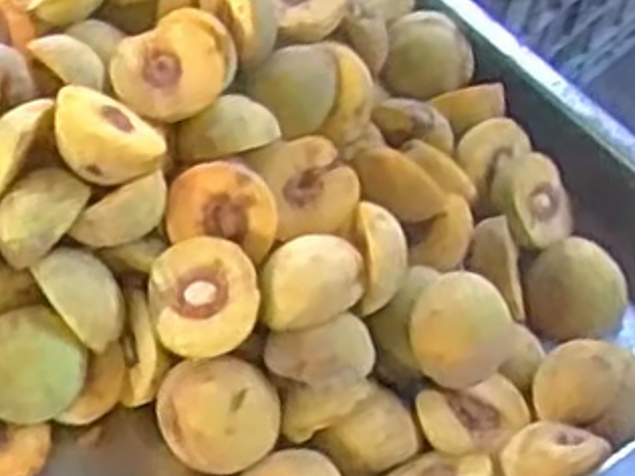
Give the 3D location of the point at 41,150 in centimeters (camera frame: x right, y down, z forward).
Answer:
(-14.4, -4.5, 64.3)

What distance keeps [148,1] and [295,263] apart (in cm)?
21.6

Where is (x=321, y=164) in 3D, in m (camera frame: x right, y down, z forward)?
(0.002, -0.041, 0.704)

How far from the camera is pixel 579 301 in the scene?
777mm

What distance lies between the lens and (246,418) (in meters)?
0.637

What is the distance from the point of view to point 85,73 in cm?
69.8

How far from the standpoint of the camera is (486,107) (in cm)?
82.0

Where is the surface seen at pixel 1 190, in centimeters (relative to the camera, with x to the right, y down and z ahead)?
(-16.6, -2.5, 64.9)

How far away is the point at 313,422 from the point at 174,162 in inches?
6.65

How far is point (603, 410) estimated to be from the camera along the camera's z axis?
674 mm

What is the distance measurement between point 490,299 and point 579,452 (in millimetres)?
89

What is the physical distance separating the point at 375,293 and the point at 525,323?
0.131 meters

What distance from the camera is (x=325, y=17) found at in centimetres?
77.7

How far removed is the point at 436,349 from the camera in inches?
26.30

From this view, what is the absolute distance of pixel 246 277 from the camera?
65.0cm

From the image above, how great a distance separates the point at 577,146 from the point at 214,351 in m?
0.323

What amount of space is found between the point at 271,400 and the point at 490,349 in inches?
4.92

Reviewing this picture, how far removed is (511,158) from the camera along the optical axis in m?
0.805
